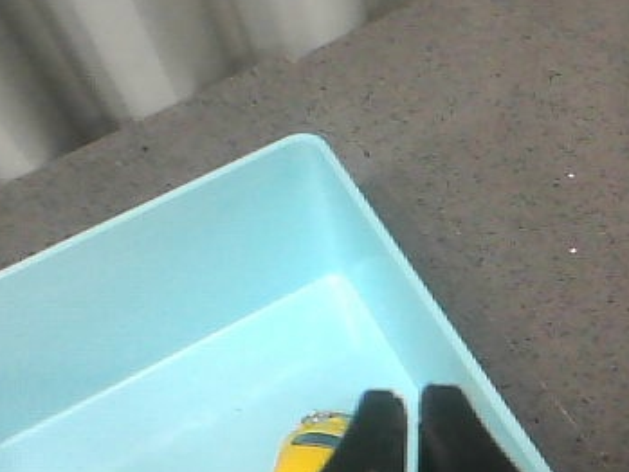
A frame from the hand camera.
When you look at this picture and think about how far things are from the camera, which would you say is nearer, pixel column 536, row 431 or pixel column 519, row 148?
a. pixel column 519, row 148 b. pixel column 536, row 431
b.
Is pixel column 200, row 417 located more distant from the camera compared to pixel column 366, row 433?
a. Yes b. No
a.
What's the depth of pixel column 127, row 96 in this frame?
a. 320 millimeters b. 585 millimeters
b.
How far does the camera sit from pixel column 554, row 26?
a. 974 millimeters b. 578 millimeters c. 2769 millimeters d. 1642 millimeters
b.
